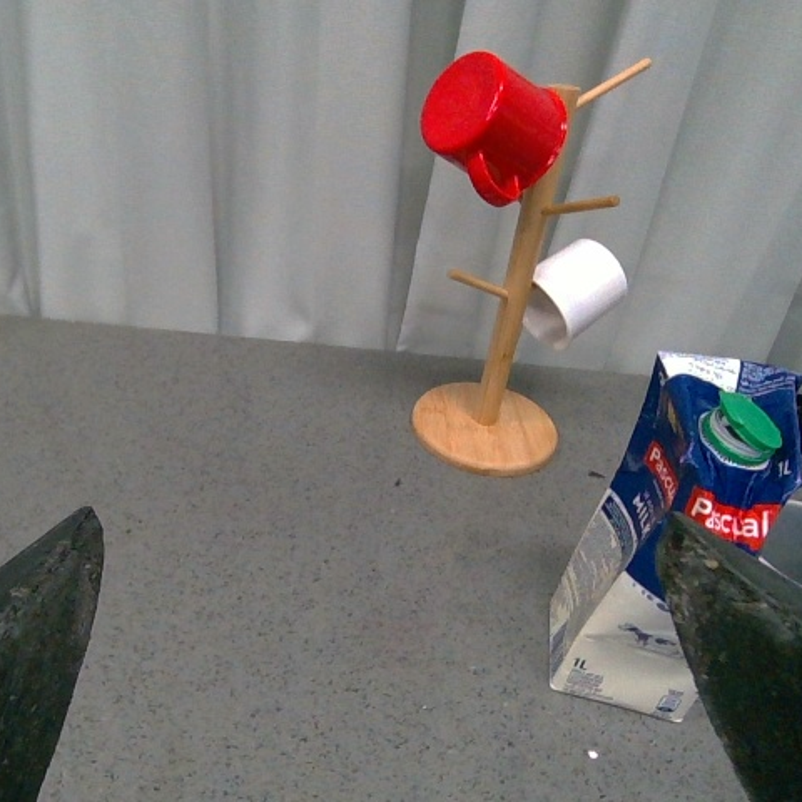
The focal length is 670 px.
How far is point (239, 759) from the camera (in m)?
0.35
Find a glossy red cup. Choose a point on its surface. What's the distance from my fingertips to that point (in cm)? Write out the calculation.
Where the fingertips would meet: pixel (379, 532), depth ≈ 10.2 cm
Glossy red cup: pixel (497, 124), depth ≈ 39.8 cm
Ahead = object depth − fingertip depth = 39.8 − 10.2 = 29.6 cm
Right of the fingertips ≈ 10.1 cm
Down from the fingertips ≈ -19.1 cm
Straight-line distance = √(ahead² + right² + down²) = √(29.6² + 10.1² + (-19.1)²) = 36.6 cm
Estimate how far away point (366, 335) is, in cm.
71.5
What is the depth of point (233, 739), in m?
0.36
